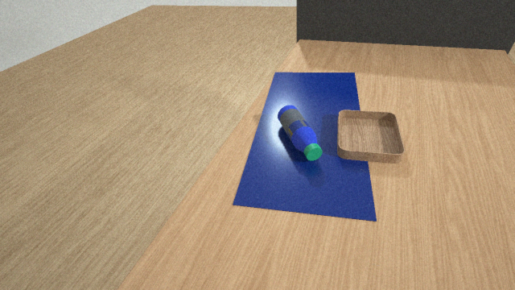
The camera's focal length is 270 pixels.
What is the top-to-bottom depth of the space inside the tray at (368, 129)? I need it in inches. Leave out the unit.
0.8
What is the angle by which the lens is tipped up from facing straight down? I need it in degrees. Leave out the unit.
49
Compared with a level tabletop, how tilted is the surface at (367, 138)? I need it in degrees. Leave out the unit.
0
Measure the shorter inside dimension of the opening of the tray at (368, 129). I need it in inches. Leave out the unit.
4.2
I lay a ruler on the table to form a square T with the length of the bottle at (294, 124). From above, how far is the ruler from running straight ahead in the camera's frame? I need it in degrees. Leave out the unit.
74
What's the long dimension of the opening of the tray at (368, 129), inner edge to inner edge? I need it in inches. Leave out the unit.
4.9
